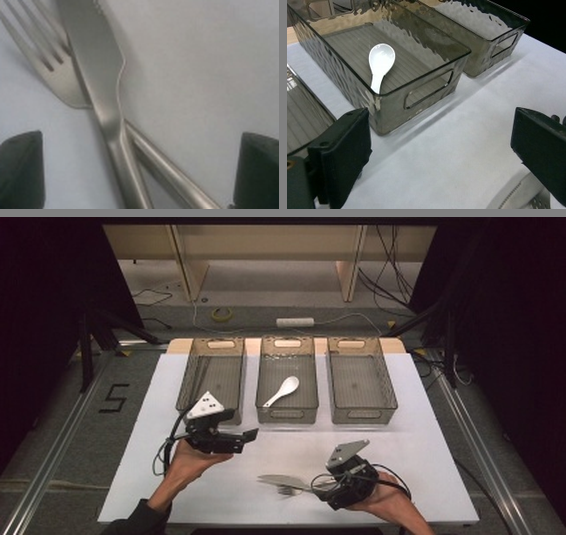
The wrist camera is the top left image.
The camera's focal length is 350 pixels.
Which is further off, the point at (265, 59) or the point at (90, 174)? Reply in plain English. I think the point at (265, 59).
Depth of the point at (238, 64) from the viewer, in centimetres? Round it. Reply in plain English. About 17cm from the camera.
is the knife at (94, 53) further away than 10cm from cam yes
